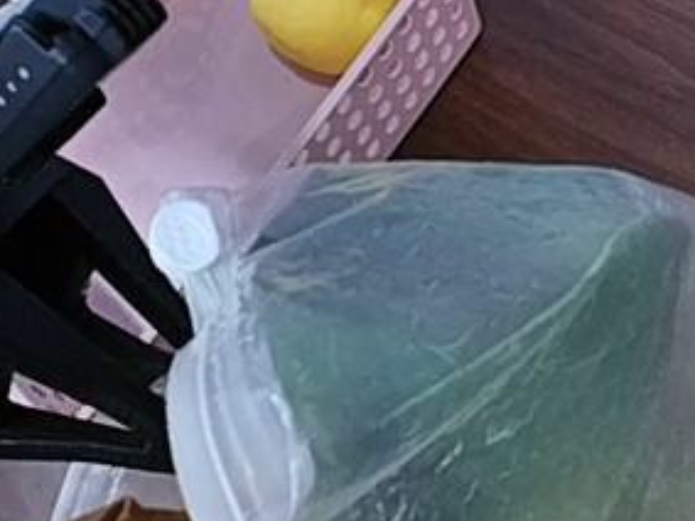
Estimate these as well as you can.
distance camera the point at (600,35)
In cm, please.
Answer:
roughly 39.2 centimeters
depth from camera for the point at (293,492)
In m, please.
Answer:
roughly 0.084 meters
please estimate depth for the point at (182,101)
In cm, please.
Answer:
roughly 46.2 centimeters
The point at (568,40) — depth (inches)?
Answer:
roughly 15.7 inches
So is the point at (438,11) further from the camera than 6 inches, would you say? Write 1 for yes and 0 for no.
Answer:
1
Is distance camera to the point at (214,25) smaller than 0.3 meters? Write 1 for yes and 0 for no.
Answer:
0
